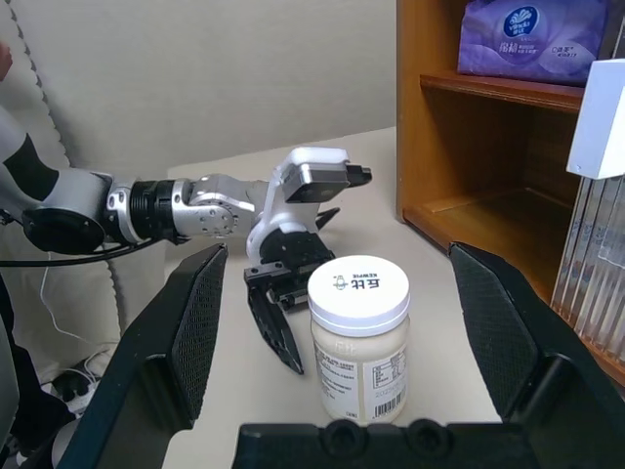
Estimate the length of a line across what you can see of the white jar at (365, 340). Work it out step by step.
True span ~ 5.4 cm
Opposite edges: (313, 340), (406, 340)
Apparent span = 406 - 313 = 93 px
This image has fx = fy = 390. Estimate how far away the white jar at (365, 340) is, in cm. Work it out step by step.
Depth = focal length * true span / apparent span = 390 * 5.4 / 93 = 22.6 cm
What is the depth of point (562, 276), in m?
0.275
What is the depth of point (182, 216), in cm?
35.6
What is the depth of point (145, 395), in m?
0.067
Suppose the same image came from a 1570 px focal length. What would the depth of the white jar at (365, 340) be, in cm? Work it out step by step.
Depth = focal length * true span / apparent span = 1570 * 5.4 / 93 = 91.2 cm
